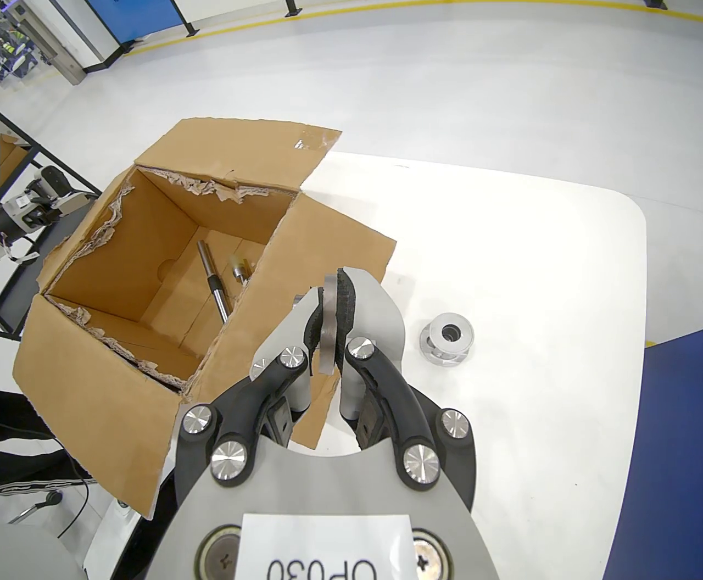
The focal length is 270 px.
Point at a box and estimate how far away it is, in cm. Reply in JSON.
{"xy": [103, 403], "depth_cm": 26.0}
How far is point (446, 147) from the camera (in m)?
1.260
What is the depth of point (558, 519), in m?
0.245
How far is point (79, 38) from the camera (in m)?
2.822
